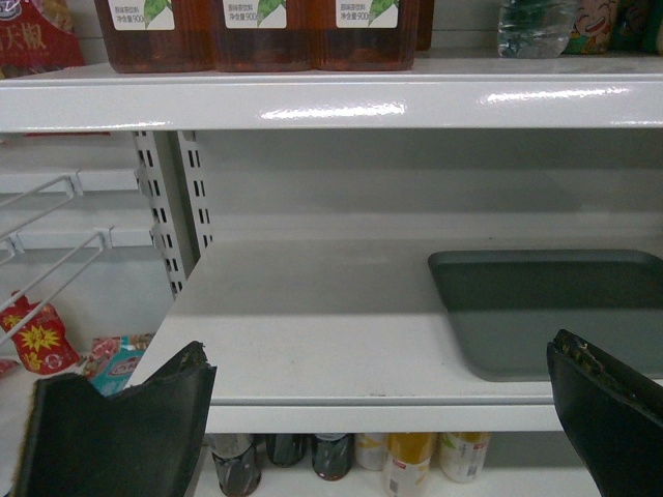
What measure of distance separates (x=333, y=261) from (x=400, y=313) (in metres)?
0.154

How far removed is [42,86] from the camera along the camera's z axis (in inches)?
9.67

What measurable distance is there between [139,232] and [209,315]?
28.7 cm

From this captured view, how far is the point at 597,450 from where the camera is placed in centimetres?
8.7

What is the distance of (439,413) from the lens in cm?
40.1

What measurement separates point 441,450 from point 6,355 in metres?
0.789

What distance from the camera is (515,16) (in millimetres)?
370

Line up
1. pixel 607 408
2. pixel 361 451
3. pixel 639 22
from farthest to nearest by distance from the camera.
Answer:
pixel 361 451, pixel 639 22, pixel 607 408

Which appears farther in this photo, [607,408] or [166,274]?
[166,274]

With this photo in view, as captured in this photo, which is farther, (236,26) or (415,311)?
(415,311)

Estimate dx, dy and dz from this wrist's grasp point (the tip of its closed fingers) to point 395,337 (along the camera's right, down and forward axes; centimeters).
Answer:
(5.2, 7.0, 38.2)

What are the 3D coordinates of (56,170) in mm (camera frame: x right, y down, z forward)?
(-442, -134, 645)

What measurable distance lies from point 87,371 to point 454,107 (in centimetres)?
73.6

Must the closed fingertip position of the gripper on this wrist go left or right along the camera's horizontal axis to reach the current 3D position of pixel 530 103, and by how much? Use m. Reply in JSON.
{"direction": "right", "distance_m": 0.102}

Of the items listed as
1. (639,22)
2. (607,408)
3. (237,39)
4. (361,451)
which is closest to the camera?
(607,408)

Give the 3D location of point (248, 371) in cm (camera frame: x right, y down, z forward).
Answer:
(-9.8, 12.0, 43.7)

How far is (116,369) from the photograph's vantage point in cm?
69.4

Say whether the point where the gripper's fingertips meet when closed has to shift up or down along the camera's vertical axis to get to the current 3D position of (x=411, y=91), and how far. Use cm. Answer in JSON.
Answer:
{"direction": "up", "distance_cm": 11.8}

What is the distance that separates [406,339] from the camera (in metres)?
0.480

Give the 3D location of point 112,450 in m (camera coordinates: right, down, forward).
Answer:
(-0.037, 0.032, 0.067)

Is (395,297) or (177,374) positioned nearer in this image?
(177,374)

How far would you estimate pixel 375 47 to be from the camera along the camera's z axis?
0.280 m

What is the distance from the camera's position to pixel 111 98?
9.86 inches

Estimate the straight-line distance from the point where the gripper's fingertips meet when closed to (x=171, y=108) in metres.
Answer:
0.221

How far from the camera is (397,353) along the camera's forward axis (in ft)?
1.507

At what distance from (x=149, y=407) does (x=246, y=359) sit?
393 mm

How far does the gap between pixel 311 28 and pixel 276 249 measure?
16.19 inches
